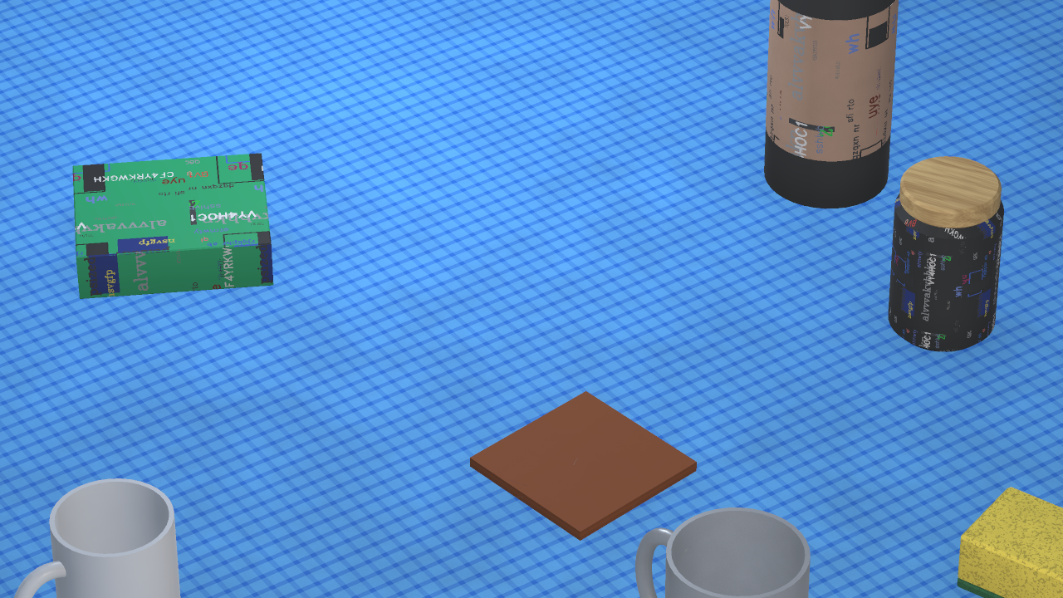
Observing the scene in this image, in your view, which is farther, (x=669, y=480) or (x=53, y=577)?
(x=669, y=480)

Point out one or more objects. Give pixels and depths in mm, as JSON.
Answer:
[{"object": "tile", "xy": [583, 465], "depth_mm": 2516}]

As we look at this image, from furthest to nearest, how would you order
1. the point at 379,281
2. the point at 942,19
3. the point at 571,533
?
the point at 942,19, the point at 379,281, the point at 571,533

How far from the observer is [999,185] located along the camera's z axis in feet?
8.460

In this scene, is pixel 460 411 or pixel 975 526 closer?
pixel 975 526

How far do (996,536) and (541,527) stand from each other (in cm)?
28.7

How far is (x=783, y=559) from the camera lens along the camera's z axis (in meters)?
2.314

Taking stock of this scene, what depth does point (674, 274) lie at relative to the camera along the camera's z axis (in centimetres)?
269.8

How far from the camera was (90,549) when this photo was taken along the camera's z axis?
2.365 metres

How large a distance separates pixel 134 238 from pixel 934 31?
0.654 meters

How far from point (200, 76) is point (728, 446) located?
57.8 centimetres

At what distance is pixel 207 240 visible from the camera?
8.764ft

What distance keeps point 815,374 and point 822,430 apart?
0.197ft

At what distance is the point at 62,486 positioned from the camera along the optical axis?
251.3cm

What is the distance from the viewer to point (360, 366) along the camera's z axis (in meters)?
2.614

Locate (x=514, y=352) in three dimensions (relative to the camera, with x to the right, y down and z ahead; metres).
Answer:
(-0.011, 0.036, 2.626)

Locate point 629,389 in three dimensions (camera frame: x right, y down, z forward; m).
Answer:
(0.064, 0.060, 2.592)

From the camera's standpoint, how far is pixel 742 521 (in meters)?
2.313
